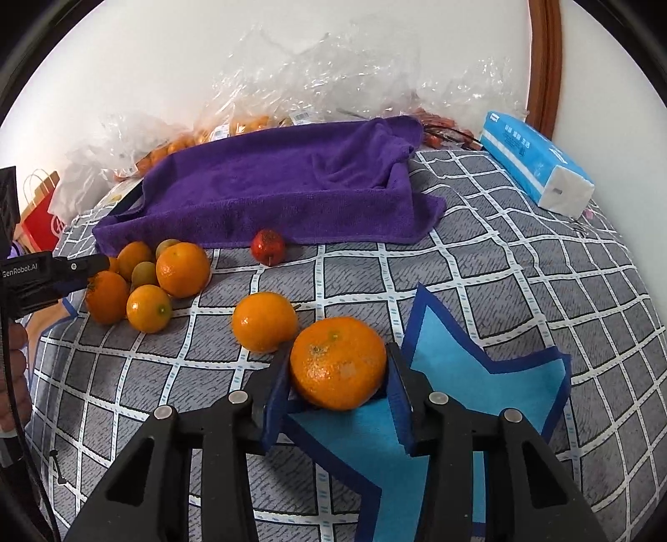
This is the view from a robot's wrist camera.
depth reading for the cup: Not in view.
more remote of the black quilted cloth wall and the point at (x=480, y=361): Not visible.
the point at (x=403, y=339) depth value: 12.9 centimeters.
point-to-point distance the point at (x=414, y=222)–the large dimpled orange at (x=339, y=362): 12.2 centimeters.
